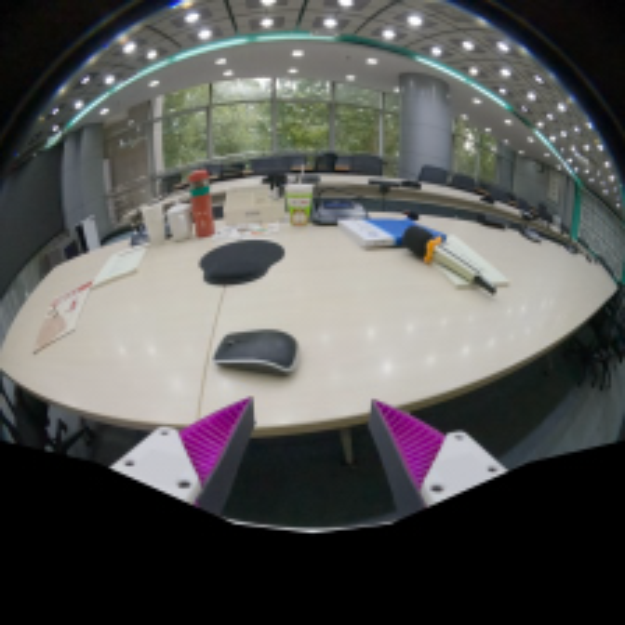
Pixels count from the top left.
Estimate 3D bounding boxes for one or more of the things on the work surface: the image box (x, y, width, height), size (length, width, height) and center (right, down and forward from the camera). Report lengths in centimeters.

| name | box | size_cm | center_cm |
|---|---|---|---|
| black computer mouse | [215, 329, 84, 45] | [10.4, 5.4, 2.7] | [-6.9, 5.2, 29.8] |

